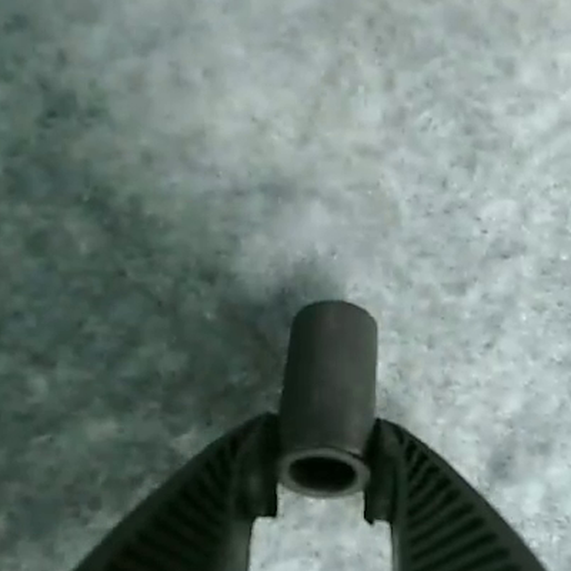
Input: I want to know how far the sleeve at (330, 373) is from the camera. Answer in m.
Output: In camera coordinates, the sleeve at (330, 373) has a depth of 0.119 m.
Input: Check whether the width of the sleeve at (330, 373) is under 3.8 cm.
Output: Yes
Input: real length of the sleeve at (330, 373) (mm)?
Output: In the real world, the longest dimension of the sleeve at (330, 373) is about 38 mm.
